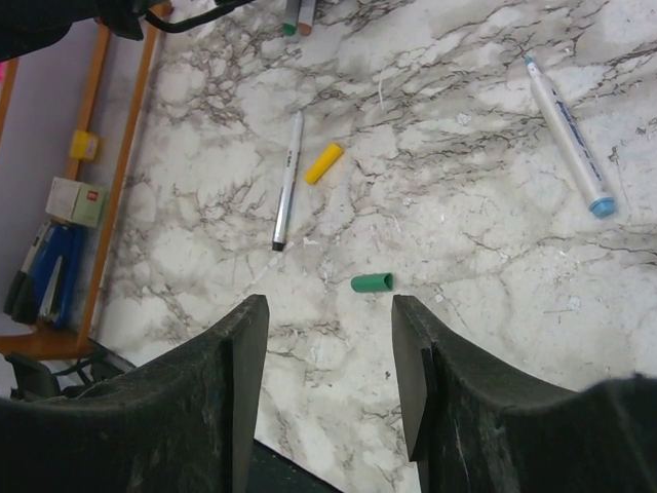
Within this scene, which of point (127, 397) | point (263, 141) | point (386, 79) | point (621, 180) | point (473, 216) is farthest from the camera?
point (263, 141)

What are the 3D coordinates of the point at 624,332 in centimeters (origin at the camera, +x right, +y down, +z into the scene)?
(15.3, 4.4, 22.0)

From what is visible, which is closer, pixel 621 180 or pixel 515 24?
pixel 621 180

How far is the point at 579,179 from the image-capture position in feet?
0.796

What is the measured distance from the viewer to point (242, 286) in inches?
16.79

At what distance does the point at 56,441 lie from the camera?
1.82 inches

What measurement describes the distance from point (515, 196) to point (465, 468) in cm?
23.6

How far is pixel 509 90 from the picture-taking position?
281 mm

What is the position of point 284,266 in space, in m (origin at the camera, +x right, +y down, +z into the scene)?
(-0.038, 0.018, 0.393)

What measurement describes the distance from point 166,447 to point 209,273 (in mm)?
412

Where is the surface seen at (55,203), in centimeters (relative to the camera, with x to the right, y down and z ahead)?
(-38.8, -6.1, 65.0)

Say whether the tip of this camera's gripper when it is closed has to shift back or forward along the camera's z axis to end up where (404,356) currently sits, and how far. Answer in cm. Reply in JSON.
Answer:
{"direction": "back", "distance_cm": 2.8}

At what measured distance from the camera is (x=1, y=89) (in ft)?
1.645

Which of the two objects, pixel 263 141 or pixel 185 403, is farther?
pixel 263 141

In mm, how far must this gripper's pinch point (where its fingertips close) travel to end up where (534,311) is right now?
157

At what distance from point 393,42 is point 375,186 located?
11.8cm

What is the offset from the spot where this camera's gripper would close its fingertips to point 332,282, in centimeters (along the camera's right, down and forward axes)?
(0.2, 1.0, 20.6)

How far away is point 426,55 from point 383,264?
0.521 ft

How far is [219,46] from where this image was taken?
521mm

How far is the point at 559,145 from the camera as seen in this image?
25.3 centimetres

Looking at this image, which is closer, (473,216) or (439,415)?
(439,415)

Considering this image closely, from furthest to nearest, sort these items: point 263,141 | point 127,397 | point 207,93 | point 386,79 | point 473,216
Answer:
point 207,93, point 263,141, point 386,79, point 473,216, point 127,397

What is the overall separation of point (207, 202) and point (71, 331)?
1.089ft

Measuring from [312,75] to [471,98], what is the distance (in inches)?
6.55

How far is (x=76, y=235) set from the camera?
2.156ft

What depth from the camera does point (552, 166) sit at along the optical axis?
25.6 cm

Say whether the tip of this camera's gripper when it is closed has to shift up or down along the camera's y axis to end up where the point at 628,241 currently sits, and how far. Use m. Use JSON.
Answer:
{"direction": "up", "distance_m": 0.022}
